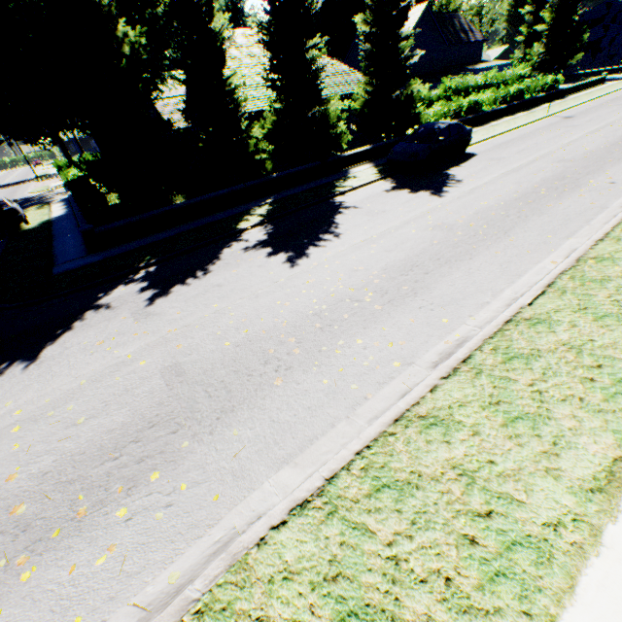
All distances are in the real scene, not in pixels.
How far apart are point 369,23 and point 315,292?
18134 millimetres

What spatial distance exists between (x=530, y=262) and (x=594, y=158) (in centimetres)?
954

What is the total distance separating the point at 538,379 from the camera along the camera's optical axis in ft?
13.3

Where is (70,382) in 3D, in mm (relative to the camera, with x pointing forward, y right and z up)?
(5625, -4351, -1292)

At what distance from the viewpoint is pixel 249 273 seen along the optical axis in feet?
27.1

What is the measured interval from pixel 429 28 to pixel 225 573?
58.2 meters

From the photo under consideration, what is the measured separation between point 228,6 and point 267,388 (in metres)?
82.3

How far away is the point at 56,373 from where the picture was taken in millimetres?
5906

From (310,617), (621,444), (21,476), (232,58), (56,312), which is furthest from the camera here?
(232,58)

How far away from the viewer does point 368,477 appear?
335cm

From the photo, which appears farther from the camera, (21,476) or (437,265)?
(437,265)

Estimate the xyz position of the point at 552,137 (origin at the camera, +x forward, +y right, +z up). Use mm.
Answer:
(16125, 12522, 8995)

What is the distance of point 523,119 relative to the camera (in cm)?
2200

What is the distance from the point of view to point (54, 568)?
318 cm

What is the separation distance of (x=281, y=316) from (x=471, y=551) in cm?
462

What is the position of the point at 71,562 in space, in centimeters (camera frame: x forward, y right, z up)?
(320, -247, -259)

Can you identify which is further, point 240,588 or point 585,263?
point 585,263

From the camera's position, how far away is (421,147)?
556 inches

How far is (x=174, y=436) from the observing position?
4.32 m

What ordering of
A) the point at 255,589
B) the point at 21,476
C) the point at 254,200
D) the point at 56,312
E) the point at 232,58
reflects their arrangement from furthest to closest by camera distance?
the point at 232,58
the point at 254,200
the point at 56,312
the point at 21,476
the point at 255,589

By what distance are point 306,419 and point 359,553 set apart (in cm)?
166

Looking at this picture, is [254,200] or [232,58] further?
[232,58]

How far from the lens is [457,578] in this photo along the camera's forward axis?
257cm
